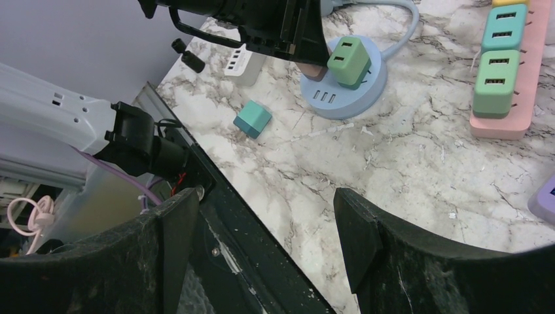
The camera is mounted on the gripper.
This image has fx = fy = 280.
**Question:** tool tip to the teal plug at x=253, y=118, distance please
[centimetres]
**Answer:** 28 centimetres

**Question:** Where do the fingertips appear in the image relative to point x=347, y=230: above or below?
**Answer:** above

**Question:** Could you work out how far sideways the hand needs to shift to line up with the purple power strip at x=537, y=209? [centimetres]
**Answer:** 21 centimetres to the right

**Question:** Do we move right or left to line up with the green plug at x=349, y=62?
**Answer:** right

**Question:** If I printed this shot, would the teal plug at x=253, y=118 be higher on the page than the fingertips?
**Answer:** yes

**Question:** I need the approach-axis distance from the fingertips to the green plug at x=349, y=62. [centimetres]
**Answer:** 19 centimetres

